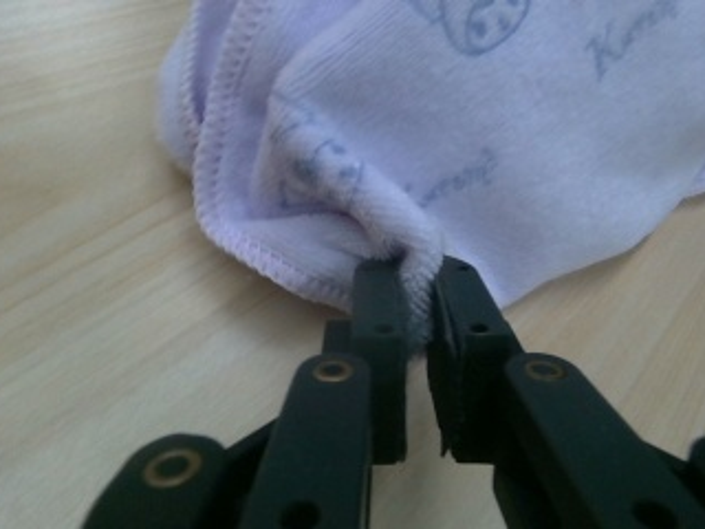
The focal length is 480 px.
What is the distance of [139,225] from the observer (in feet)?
0.39

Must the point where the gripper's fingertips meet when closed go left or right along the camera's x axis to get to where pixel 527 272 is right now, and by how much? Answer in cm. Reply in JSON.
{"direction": "right", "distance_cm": 3.7}

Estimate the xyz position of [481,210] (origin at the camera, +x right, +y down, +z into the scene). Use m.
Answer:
(0.033, -0.014, 0.120)

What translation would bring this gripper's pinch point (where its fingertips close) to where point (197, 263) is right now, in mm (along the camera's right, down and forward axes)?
(-51, -8, 5)

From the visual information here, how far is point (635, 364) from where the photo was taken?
0.463ft

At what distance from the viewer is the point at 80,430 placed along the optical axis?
0.10 m

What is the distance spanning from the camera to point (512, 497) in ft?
0.22

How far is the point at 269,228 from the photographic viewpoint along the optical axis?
101mm

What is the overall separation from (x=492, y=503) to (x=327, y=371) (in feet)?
0.22

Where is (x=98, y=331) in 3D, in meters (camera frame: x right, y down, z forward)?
(-0.055, 0.015, 0.105)

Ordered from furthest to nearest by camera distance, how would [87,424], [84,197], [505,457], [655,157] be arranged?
[655,157]
[84,197]
[87,424]
[505,457]

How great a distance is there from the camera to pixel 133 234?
118mm

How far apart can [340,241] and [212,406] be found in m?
0.04

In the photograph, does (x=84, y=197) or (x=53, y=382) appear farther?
(x=84, y=197)

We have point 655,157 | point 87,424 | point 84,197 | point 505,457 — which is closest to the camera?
point 505,457

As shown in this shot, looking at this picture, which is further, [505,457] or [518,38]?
[518,38]

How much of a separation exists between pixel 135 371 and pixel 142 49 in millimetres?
100

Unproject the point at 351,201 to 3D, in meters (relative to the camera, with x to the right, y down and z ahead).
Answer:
(0.000, -0.012, 0.095)

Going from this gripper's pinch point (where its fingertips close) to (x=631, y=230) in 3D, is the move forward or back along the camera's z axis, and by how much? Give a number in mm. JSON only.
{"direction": "forward", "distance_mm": 28}

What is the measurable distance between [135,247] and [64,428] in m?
0.04

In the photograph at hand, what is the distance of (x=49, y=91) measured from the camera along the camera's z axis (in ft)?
0.43

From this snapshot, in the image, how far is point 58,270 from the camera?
0.357ft

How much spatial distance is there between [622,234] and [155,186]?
0.13 metres

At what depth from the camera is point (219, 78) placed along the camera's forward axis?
0.10 m

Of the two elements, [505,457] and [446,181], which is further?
[446,181]

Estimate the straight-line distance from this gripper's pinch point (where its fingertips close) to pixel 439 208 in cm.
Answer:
2.3

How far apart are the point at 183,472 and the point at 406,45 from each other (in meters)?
0.10
